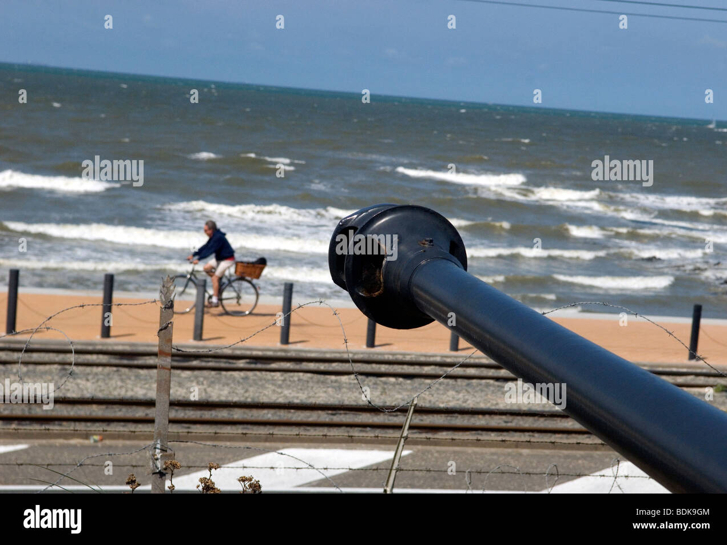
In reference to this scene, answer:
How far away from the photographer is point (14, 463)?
802 centimetres

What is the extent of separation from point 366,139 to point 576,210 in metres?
38.5

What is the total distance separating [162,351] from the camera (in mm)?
3582

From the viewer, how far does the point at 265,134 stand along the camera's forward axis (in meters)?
72.8

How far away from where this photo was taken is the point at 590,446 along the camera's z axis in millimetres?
9831

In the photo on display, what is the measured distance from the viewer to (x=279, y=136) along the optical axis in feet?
237

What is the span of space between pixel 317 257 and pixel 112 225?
8811 millimetres

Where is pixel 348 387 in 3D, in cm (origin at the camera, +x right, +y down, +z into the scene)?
(-23, 175, 1147)

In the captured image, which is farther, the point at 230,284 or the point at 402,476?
the point at 230,284

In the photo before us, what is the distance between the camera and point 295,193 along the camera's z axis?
4108cm

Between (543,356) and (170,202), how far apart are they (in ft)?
118

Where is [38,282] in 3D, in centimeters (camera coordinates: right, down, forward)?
(-853, 25, 1975)

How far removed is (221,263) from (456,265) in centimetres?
1429

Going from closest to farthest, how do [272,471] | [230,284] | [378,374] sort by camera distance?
[272,471] → [378,374] → [230,284]

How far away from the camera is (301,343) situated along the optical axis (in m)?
13.9

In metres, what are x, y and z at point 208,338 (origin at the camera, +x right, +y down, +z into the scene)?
(-2.85, 1.21, 13.83)

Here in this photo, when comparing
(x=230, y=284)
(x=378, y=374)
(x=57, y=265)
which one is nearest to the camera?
(x=378, y=374)

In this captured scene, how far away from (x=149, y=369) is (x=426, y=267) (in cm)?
1038

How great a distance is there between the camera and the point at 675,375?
1306 centimetres

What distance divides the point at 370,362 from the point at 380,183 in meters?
36.2

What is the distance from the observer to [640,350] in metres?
15.1

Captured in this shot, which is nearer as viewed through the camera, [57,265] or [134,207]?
[57,265]
